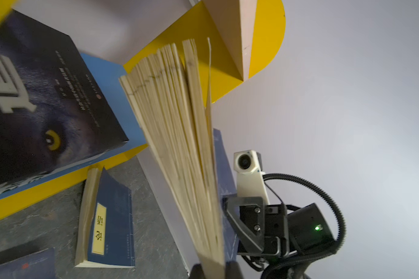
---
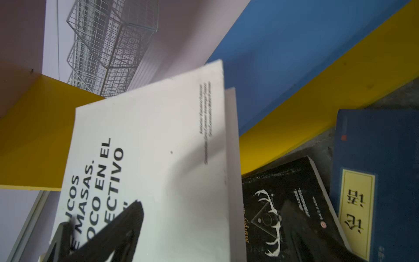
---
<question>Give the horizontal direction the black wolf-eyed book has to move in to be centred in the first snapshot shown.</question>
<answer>Right.</answer>
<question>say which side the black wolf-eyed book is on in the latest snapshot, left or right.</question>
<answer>Right.</answer>
